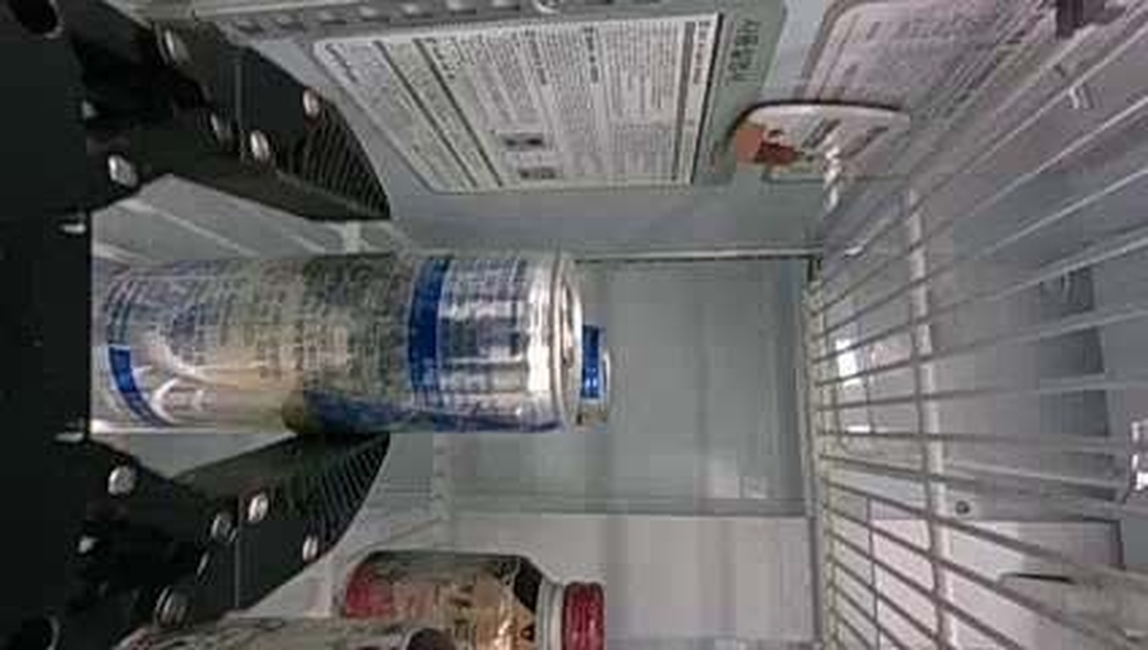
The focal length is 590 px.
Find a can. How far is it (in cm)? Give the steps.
Location: (388, 342)
Edge pixels: (337, 255), (337, 429)
Apparent size = 429 - 255 = 174 px
Physical size ≈ 4.8 cm
Depth = focal length * physical size / apparent size = 590 * 4.8 / 174 = 16.3 cm
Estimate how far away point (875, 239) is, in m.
0.31
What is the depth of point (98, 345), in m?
0.16
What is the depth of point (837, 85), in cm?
22.2
